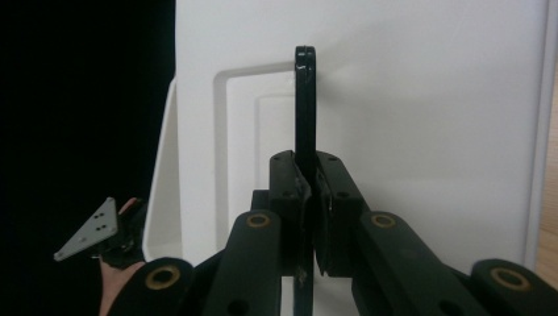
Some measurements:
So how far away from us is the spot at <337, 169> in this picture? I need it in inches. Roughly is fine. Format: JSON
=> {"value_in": 4}
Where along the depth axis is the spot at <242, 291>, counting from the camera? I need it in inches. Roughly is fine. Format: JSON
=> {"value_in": 2}
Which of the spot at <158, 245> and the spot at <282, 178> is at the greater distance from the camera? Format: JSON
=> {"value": "spot at <158, 245>"}
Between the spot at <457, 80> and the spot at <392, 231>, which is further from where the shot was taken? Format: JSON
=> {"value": "spot at <457, 80>"}
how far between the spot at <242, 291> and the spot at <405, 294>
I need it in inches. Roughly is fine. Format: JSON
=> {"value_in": 1}
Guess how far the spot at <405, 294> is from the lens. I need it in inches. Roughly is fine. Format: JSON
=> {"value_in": 2}
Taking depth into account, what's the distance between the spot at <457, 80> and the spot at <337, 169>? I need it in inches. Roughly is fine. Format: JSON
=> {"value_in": 4}
